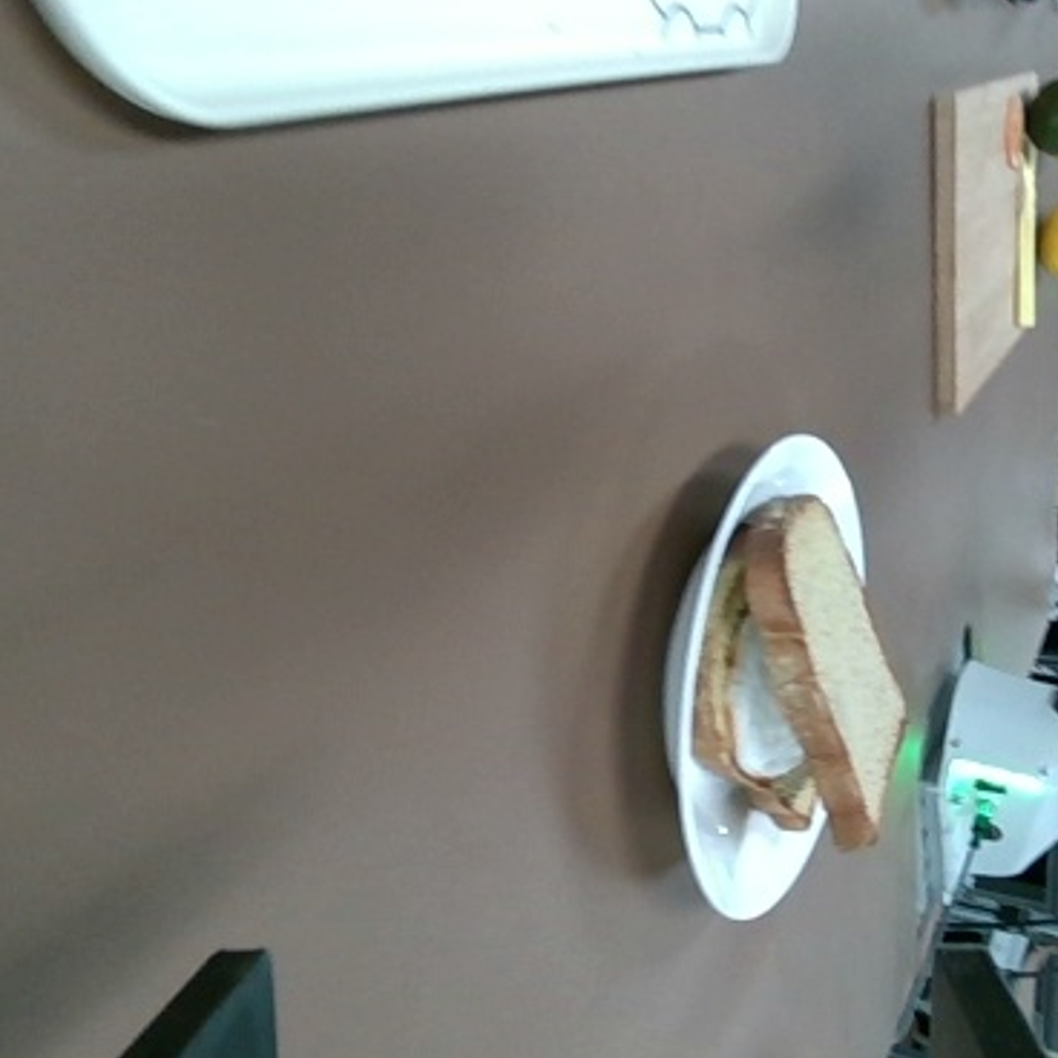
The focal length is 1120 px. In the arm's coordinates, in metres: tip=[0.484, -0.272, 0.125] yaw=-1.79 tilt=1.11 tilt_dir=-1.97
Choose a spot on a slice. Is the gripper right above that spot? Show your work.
Slice: pixel (838, 671)
Where the gripper would land: (47, 805)
Offset right in the picture ~ 0.320 m
Offset up in the picture ~ -0.070 m (as if seen from straight overhead; perspective puts the point's pixel above the landing spot)
Picture right, in the arm's axes = (cos(yaw), sin(yaw)) = (cos(-1.79), sin(-1.79)) = (-0.217, -0.976)
Picture up, in the arm's axes = (-sin(yaw), cos(yaw)) = (0.976, -0.217)
Move = offset right * picture right + offset up * picture up = 0.320 * (-0.217, -0.976) + (-0.070) * (0.976, -0.217) = (-0.138, -0.297) m
New position = tip + move = (0.484, -0.272) + (-0.138, -0.297) = (0.346, -0.569) m
Distance to move = sqrt((-0.138)**2 + (-0.297)**2) = 0.327 m
Lined up (within 0.02 m)? 0.327 >= 0.02, so no
